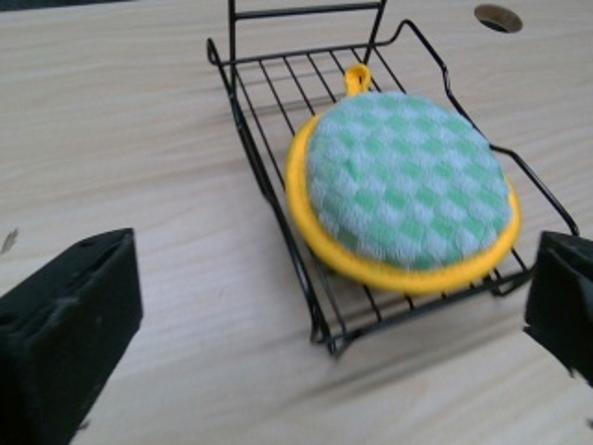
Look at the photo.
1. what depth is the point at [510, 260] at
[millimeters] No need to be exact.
Maybe 250 mm.
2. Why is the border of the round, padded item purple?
The border is yellow, not purple.
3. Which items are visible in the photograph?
A round padded item with a checked pattern rests in a wire rack on a wooden surface, with two gripper fingers at the edges and a round hole in the surface.
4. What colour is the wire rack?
Black.
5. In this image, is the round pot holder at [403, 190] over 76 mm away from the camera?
yep
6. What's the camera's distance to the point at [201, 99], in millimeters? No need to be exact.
Depth: 296 mm.
